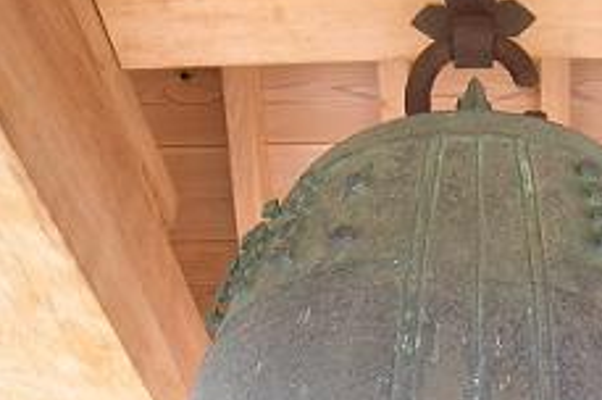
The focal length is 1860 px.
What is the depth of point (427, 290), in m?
2.062
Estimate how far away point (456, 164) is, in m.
2.222
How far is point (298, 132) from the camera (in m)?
3.157
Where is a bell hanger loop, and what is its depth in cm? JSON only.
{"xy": [469, 38], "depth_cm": 252.2}
